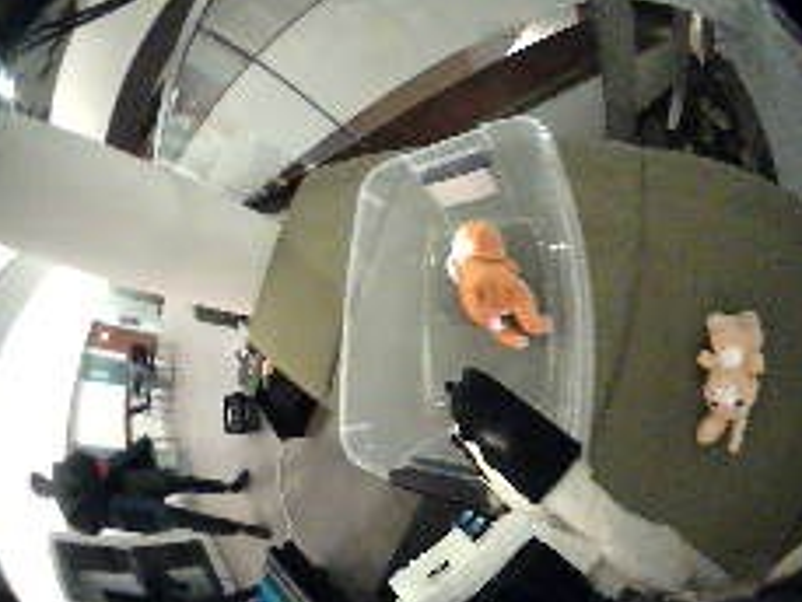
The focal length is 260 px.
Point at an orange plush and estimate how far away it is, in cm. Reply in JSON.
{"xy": [495, 299], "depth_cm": 34.8}
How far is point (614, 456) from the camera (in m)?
0.30
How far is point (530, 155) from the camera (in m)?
0.32
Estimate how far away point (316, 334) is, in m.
0.71
